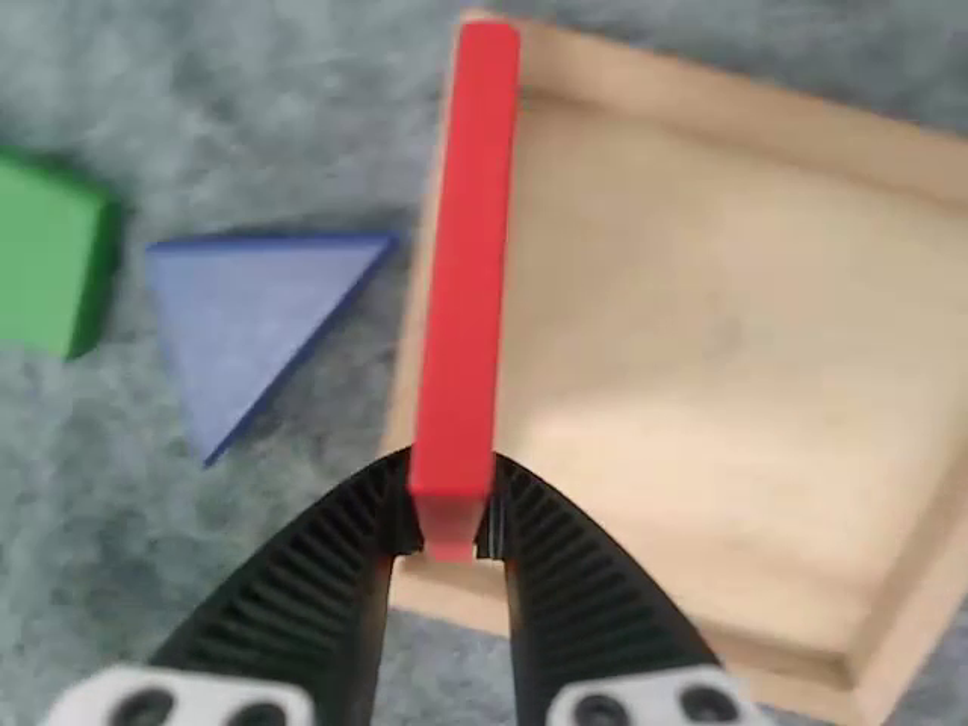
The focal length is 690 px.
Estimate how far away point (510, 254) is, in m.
0.134
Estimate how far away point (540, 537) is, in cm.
10.3
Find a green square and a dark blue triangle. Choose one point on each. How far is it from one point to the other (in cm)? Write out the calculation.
Green square: at (53, 250), depth ≈ 13.8 cm
Dark blue triangle: at (250, 310), depth ≈ 13.7 cm
Difference across the image ≈ 4.1 cm
Depth difference = 13.8 − 13.7 = 0.1 cm
Distance = √(difference across the image² + depth difference²) = √(4.1² + 0.1²) = 4.1 cm
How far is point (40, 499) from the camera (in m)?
0.169
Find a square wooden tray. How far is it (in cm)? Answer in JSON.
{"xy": [711, 348], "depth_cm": 13.6}
